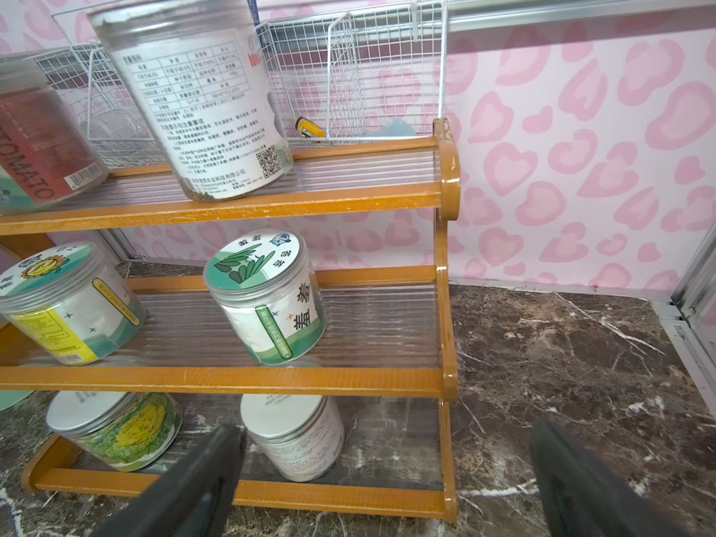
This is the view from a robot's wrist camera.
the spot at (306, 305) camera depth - 27.0cm.
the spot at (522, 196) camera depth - 45.7cm.
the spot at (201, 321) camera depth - 35.2cm.
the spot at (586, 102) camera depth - 36.7cm.
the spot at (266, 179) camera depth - 22.1cm.
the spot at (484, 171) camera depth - 45.5cm.
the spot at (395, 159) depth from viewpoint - 23.9cm.
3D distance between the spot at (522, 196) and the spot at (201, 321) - 47.7cm.
